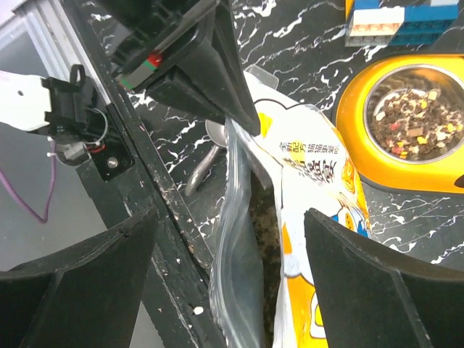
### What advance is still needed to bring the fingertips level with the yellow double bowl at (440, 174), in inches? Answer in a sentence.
Measured along the approach axis, the fingertips are short of the yellow double bowl by 6.7 inches.

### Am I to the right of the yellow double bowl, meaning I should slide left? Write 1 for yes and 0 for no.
0

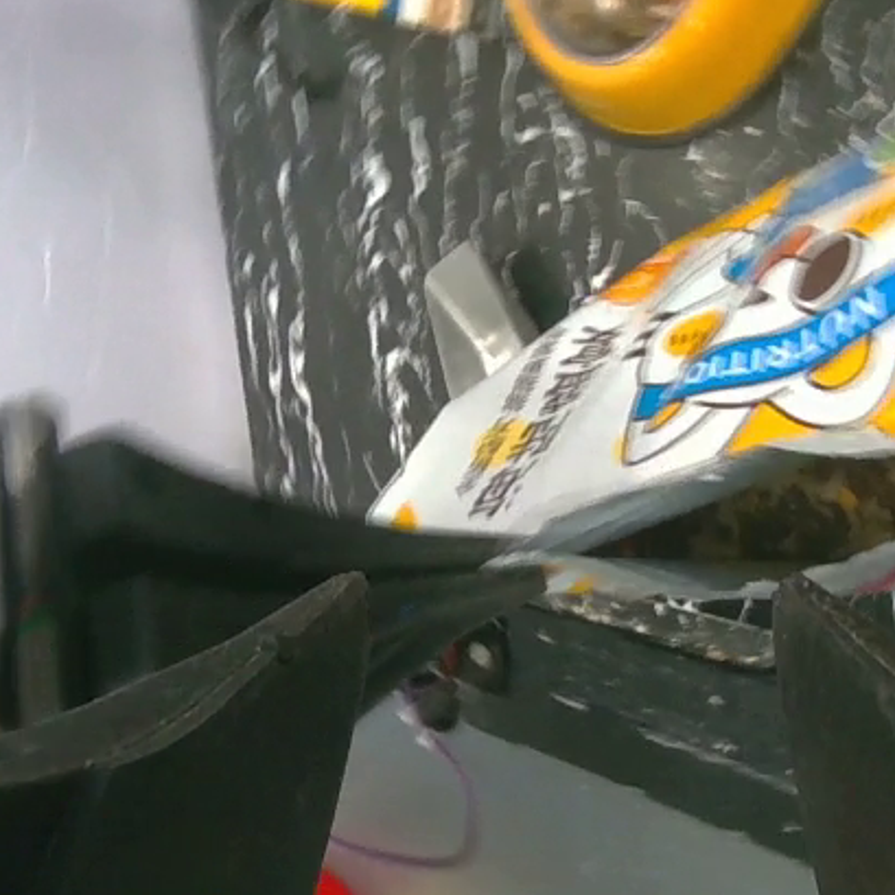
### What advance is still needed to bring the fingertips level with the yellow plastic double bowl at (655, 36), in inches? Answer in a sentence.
Measured along the approach axis, the fingertips are short of the yellow plastic double bowl by 14.9 inches.

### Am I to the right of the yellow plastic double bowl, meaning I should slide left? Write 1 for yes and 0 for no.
0

